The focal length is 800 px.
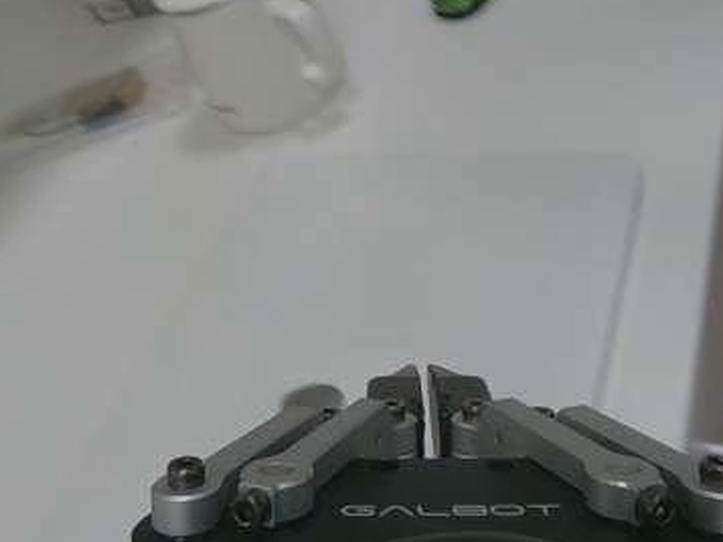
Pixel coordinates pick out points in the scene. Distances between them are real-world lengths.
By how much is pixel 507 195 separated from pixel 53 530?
28.1 centimetres

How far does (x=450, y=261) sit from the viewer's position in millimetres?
407

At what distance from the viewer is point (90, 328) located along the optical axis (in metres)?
0.489

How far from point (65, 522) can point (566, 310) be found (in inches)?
10.15

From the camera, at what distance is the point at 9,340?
513mm

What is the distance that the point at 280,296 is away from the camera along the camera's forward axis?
43.9 cm

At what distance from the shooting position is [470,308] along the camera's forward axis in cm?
38.2

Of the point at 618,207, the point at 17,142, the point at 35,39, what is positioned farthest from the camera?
the point at 35,39

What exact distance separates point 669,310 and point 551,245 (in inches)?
2.60

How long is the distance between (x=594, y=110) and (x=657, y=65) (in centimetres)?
5.1

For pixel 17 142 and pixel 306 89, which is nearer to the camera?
pixel 306 89

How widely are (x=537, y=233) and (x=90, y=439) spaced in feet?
0.832

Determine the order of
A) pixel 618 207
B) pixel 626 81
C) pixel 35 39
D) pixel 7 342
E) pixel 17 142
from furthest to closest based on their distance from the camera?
pixel 35 39 → pixel 17 142 → pixel 7 342 → pixel 626 81 → pixel 618 207

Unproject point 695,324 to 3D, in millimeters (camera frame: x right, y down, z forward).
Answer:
(143, 23, 341)

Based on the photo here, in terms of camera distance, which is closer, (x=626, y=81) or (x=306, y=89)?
(x=626, y=81)

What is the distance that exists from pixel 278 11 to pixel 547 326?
10.67 inches

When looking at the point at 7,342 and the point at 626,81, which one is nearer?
the point at 626,81

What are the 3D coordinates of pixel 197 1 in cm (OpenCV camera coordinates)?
(-10.4, -17.2, 49.6)

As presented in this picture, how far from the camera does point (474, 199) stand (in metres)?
0.431

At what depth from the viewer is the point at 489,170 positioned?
442 mm

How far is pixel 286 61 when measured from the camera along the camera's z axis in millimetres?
516

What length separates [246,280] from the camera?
1.500 ft

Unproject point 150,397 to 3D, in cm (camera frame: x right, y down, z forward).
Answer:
(-11.0, 6.5, 42.6)
